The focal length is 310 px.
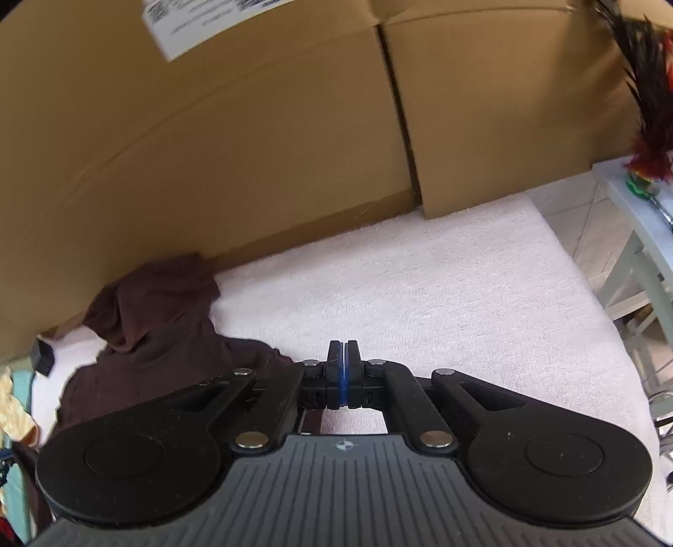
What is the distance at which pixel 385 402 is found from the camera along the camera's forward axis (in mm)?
96

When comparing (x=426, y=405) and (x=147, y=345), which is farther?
(x=147, y=345)

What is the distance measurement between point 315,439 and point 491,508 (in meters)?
0.037

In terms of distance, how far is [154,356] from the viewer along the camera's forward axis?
243mm

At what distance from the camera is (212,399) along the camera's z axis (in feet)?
0.259

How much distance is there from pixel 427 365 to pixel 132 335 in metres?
0.264

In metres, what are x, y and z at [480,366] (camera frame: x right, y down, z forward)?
(0.091, 0.053, 0.190)

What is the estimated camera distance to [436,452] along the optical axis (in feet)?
0.179

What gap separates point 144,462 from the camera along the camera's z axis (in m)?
0.044

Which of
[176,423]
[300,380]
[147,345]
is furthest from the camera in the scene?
[147,345]

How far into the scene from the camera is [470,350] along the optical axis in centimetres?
19.9

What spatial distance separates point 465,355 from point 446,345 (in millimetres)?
16

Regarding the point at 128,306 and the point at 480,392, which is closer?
the point at 480,392

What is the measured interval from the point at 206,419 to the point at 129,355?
26.4 cm

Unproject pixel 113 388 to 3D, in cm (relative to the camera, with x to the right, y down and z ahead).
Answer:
(-23.5, 10.3, 24.4)

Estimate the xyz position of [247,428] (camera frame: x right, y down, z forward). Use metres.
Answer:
(-0.021, 0.031, 0.061)

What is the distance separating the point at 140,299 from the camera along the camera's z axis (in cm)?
25.6

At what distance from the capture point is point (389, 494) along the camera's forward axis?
0.044 m

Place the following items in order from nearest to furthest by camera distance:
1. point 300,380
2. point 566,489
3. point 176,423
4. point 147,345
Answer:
point 566,489
point 176,423
point 300,380
point 147,345

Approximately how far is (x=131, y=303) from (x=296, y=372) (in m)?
0.252

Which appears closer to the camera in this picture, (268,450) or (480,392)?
(268,450)

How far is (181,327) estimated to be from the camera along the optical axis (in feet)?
0.807

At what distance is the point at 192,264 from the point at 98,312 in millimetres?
144
